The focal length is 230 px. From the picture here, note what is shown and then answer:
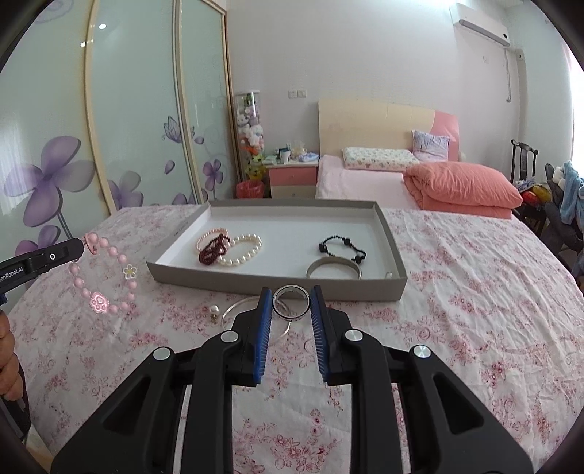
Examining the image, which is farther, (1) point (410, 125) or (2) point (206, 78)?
(1) point (410, 125)

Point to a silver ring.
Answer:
(291, 302)

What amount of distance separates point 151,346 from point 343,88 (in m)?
2.336

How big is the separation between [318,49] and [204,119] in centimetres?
130.1

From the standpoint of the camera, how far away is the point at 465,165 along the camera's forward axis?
3.319 ft

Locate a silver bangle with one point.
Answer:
[334,267]

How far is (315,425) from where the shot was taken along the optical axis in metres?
0.127

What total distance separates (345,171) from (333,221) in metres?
1.425

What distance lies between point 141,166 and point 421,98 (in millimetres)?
2473

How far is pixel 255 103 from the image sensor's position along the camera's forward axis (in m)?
1.881

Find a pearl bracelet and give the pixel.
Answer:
(241, 250)

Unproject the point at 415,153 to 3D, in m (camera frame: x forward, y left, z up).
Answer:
(1.793, -1.176, 0.784)

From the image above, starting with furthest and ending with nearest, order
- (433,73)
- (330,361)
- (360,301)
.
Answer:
(433,73)
(360,301)
(330,361)

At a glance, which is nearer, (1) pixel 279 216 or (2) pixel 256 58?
(1) pixel 279 216

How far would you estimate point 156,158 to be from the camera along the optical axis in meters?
1.163

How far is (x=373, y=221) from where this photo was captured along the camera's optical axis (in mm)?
378

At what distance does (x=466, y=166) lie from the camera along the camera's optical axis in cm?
99.2

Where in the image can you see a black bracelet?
[341,248]

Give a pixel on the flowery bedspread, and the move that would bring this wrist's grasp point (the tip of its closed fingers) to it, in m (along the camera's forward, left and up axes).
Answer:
(474, 310), offset (0.063, -0.219, -0.052)

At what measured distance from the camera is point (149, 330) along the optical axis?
20.7 centimetres

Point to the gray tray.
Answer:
(277, 282)

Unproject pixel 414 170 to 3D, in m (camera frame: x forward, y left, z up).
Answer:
(1.232, -0.778, 0.416)

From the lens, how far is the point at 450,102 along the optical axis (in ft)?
5.253
